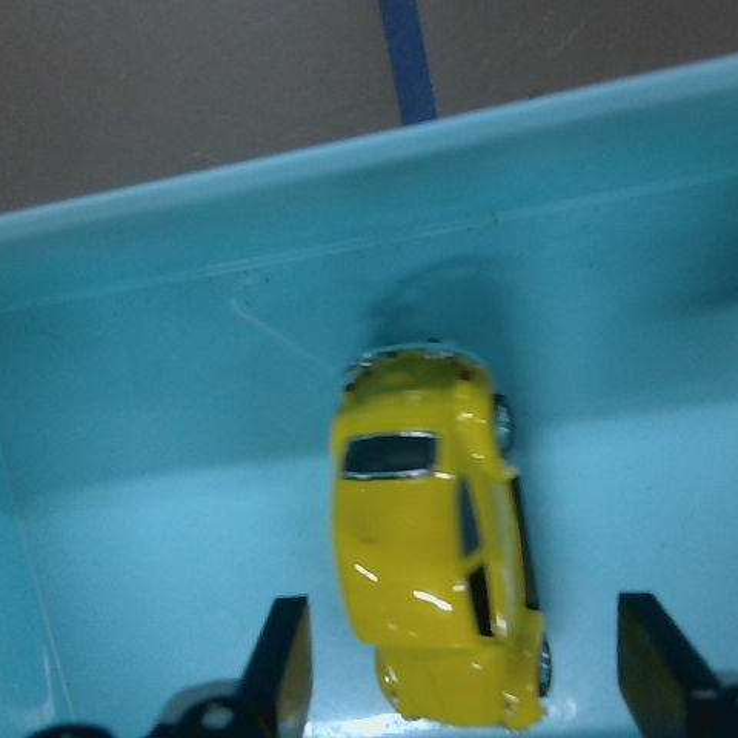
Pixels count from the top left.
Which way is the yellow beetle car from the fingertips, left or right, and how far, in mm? Roughly 6 mm to the left.
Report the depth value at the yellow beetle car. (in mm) About 173 mm.
